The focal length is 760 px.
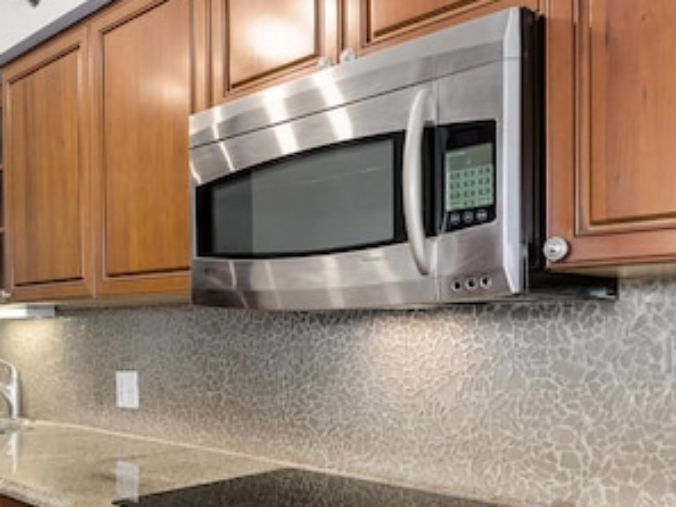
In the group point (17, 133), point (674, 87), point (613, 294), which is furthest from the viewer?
point (17, 133)

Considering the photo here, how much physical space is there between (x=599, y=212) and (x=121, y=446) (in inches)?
63.0

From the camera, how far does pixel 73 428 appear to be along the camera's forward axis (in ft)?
8.49

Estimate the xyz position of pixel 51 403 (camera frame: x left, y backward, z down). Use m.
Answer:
(1.09, -2.76, 0.57)

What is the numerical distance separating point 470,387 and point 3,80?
1.85m

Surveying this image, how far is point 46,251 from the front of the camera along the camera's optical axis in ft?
7.28

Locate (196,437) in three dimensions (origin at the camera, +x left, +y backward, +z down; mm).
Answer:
(415, -2158, 541)

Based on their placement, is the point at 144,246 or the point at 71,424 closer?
the point at 144,246

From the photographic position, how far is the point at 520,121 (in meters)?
1.20

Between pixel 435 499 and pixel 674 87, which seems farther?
pixel 435 499

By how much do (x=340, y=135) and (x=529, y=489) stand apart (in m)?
0.77

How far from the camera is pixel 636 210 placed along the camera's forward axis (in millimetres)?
1122

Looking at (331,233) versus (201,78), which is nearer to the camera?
(331,233)

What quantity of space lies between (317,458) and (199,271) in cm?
56

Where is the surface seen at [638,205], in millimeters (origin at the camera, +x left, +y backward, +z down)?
(-411, -1121, -61)

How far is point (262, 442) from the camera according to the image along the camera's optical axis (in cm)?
199

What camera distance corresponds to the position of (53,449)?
84.5 inches

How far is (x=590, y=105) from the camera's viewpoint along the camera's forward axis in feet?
3.86

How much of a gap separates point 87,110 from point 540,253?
140cm

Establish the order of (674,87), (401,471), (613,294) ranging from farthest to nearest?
(401,471)
(613,294)
(674,87)

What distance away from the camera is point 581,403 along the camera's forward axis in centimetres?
144

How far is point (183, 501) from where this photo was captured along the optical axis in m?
1.47

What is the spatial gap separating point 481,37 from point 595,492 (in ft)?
2.68
